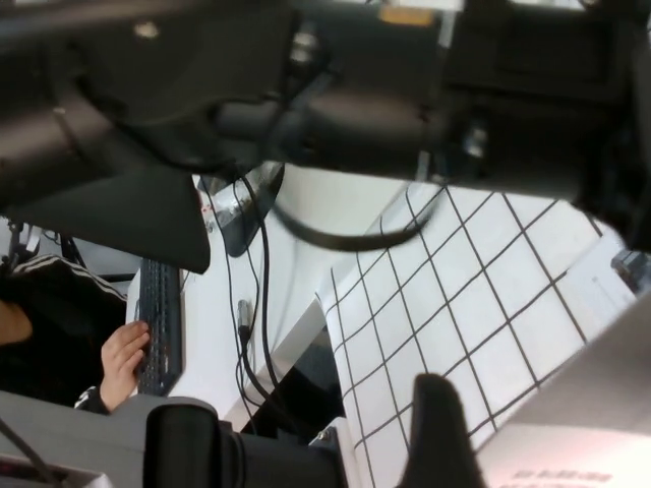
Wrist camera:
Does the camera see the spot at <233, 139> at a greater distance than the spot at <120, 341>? No
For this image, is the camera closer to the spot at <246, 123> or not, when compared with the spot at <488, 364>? Yes
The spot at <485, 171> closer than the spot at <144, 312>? Yes
